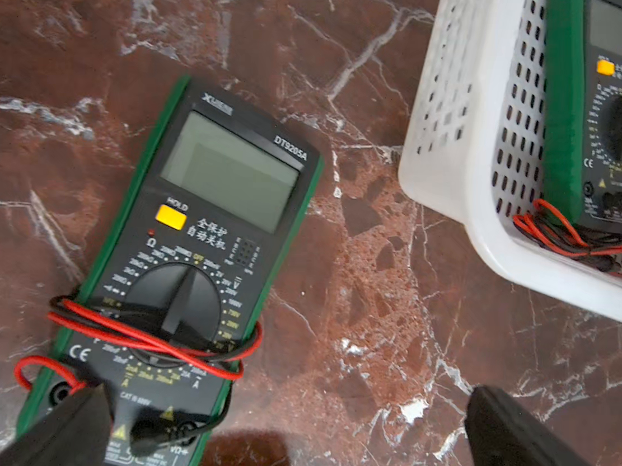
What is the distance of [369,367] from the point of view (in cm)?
25.6

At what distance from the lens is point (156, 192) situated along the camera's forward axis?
0.17 m

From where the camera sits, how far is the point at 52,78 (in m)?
0.17

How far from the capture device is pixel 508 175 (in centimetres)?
28.1

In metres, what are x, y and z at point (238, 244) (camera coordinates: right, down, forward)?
(-0.036, 0.005, 0.184)

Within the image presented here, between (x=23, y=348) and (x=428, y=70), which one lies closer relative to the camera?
(x=23, y=348)

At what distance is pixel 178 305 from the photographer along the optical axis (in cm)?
17.0

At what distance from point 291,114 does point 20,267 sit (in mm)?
159

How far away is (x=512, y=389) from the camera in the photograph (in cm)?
30.7

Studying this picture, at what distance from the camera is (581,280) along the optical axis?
0.550ft

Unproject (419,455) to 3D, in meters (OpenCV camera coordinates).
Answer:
(0.072, 0.140, 0.277)

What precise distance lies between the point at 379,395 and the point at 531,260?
0.14 metres

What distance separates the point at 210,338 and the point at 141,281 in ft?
0.13

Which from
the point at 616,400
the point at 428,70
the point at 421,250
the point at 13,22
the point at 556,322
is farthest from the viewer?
the point at 616,400

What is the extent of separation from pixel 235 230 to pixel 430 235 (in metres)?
0.14

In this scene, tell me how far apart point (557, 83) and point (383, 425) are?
0.26 m

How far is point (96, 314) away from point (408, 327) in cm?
19.2

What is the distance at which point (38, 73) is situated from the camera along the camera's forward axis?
169 mm

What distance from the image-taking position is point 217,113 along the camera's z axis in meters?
0.18

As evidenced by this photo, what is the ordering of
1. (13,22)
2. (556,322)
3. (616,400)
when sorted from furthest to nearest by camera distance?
(616,400), (556,322), (13,22)

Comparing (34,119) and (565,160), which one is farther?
(565,160)

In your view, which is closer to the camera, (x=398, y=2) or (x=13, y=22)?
(x=13, y=22)

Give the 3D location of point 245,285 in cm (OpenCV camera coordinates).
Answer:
(-3.3, 2.3, 18.7)
